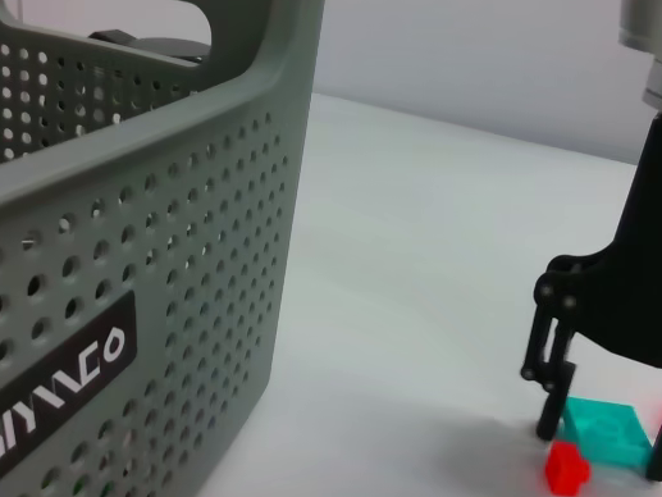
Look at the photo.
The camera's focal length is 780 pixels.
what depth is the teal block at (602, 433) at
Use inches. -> 13.3 inches or so.
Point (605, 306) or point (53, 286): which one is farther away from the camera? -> Point (605, 306), it's more distant.
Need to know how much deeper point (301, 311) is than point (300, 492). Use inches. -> Something like 4.9 inches.
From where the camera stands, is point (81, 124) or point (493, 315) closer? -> I'd say point (81, 124).
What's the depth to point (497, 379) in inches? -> Approximately 15.2 inches.
